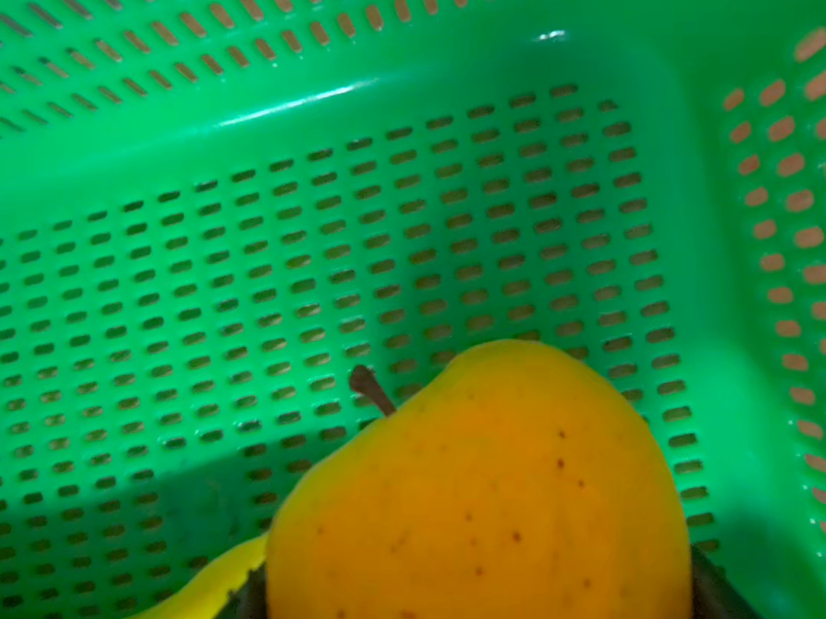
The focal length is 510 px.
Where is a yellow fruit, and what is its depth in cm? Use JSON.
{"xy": [479, 549], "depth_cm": 7.2}
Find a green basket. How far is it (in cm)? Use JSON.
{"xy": [778, 123], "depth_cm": 11.1}
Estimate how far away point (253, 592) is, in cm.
8.4
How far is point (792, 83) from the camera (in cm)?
10.5
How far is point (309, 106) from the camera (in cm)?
14.7
